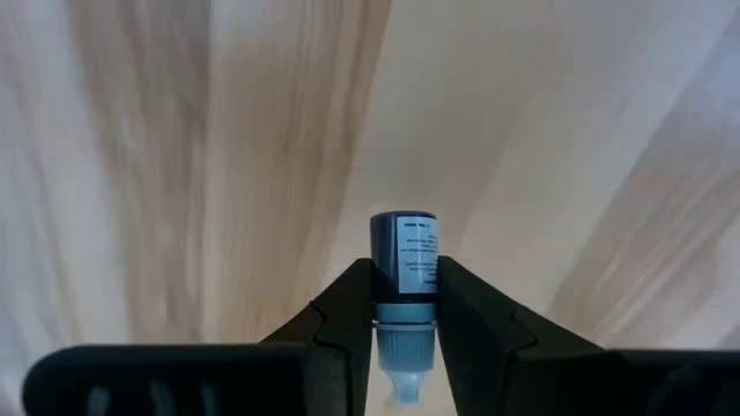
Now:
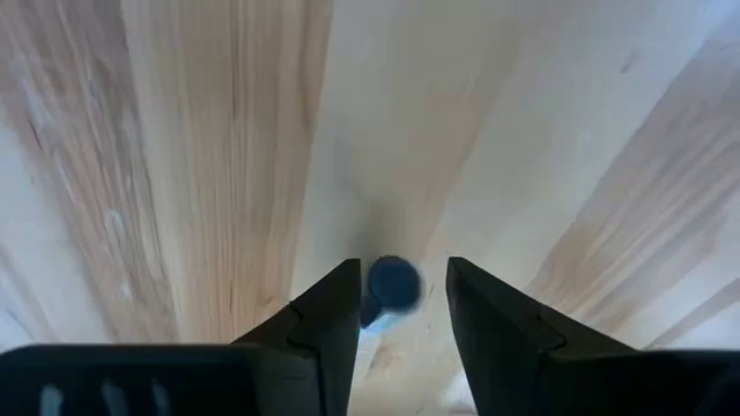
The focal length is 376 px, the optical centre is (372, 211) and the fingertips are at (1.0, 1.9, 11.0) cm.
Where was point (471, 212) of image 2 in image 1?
[487, 237]
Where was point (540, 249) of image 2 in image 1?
[550, 282]
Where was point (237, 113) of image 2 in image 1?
[289, 146]
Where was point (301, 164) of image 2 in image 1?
[339, 186]
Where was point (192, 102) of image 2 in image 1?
[252, 135]
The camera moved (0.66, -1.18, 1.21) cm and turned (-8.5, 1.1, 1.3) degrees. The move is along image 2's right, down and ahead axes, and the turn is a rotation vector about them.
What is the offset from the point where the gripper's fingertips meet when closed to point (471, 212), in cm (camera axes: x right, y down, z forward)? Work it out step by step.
Same point in image 1: (487, 237)
Lens distortion: small
With the camera's turn undone = (487, 237) rotated by (8.5, -1.1, -1.3) degrees = (479, 179)
Parallax in y = 179 − 212 = -33 px
Pixels from centre = 179 − 211 = -32 px
Depth = (focal length × move down − pixels from centre × move ahead) / parallax = (376 × (-1.18) − (-32) × 1.21) / (-33) = (-443.68 − (-38.72)) / (-33) = -404.96 / (-33) = 12.3 cm
Right of the camera = (x − centre x) × depth / focal length = (471 − 372) × 12.3 / 376 = 3.2 cm
Down from the camera = (y − centre y) × depth / focal length = (212 − 211) × 12.3 / 376 = 0.0 cm
Offset = (right, down, depth) − fingertips = (3.2, 0.0, 12.3) − (1.0, 1.9, 11.0) = (2.2, -1.9, 1.3) cm
Between the fingers? no
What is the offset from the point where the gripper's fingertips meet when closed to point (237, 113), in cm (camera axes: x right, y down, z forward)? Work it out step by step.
Same point in image 1: (289, 146)
Lens distortion: small
With the camera's turn undone = (289, 146) rotated by (8.5, -1.1, -1.3) degrees = (276, 88)
Parallax in x = 276 − 237 = 39 px
Pixels from centre = 276 − 372 = -96 px
Depth = (focal length × move right − pixels from centre × move ahead) / parallax = (376 × 0.66 − (-96) × 1.21) / 39 = (248.16 − (-116.16)) / 39 = 364.32 / 39 = 9.3 cm
Right of the camera = (x − centre x) × depth / focal length = (237 − 372) × 9.3 / 376 = -3.3 cm
Down from the camera = (y − centre y) × depth / focal length = (113 − 211) × 9.3 / 376 = -2.4 cm
Offset = (right, down, depth) − fingertips = (-3.3, -2.4, 9.3) − (1.0, 1.9, 11.0) = (-4.3, -4.3, -1.7) cm
Between the fingers? no
